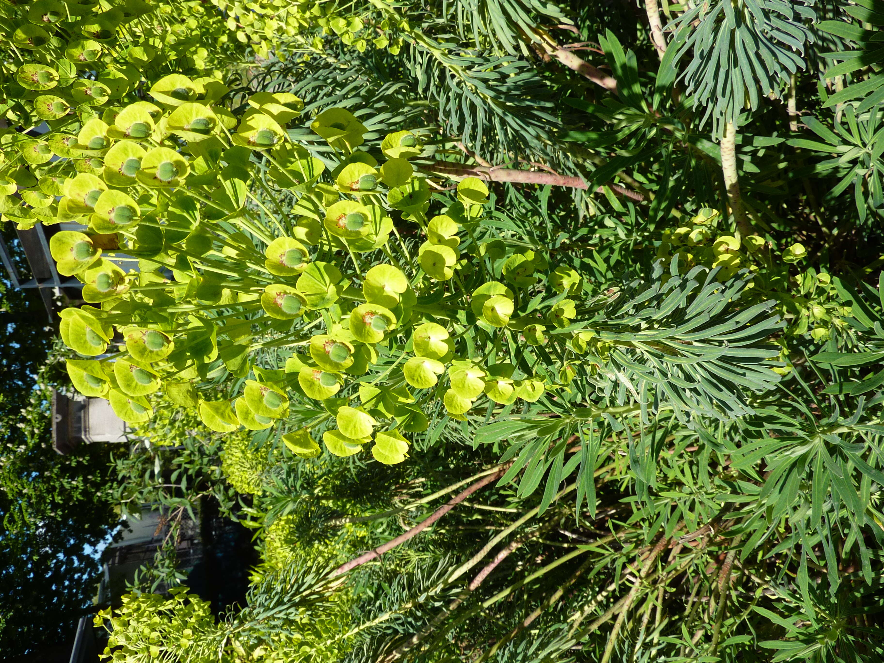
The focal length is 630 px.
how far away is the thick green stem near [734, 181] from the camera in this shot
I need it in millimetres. The range from the camera to the thick green stem near [734, 181] is 386 millimetres.
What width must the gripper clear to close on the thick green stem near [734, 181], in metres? Side to side, the width of the thick green stem near [734, 181] is about 0.009 metres.
